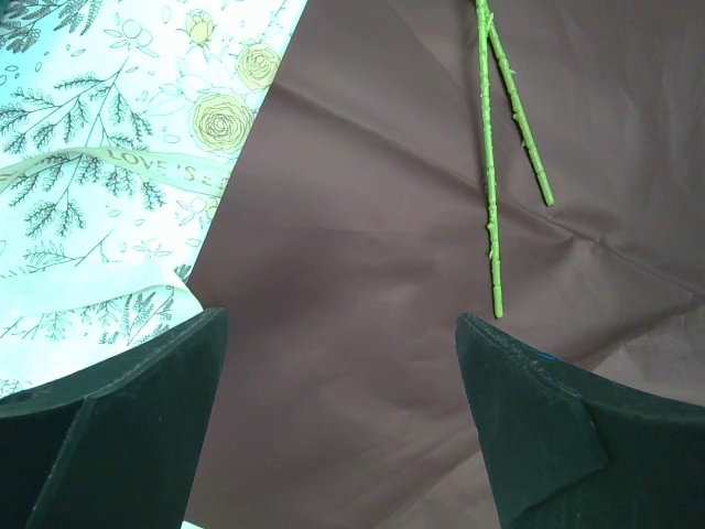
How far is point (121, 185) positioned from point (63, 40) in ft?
0.285

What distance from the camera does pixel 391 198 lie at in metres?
0.274

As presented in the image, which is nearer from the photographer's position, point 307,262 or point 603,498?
point 603,498

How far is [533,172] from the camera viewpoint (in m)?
0.283

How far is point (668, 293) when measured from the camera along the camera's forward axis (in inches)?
11.96

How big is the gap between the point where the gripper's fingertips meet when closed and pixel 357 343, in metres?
0.136

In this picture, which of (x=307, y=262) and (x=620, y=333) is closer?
(x=307, y=262)

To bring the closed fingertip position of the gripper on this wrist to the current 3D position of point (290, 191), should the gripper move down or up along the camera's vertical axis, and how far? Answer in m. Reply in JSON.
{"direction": "up", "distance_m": 0.066}

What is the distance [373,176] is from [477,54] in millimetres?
101

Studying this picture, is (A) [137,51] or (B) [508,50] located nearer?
(A) [137,51]

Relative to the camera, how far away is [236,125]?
260mm

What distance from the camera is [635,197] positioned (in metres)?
0.293

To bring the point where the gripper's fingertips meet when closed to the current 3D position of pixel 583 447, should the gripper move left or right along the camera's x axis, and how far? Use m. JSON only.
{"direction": "right", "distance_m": 0.041}

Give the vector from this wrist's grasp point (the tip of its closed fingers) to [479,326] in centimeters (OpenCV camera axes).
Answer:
(4.1, -0.1, -2.3)

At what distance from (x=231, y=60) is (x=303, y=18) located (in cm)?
5.0

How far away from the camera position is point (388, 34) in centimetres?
26.3

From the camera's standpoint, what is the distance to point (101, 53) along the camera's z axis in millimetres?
248

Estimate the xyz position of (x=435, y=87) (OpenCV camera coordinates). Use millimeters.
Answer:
(58, -113, 270)

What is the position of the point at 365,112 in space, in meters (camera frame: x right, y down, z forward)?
(0.013, -0.096, 0.267)

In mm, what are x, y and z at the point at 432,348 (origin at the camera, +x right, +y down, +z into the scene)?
(59, 53, 288)

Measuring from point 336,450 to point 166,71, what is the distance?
260mm

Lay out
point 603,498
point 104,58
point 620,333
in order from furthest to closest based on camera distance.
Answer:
point 620,333
point 104,58
point 603,498

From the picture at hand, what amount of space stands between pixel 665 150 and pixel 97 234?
0.375m

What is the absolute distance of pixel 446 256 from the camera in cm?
28.2

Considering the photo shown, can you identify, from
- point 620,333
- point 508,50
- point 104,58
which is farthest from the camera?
point 620,333

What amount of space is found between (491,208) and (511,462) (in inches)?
8.09

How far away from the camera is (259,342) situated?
0.274 m
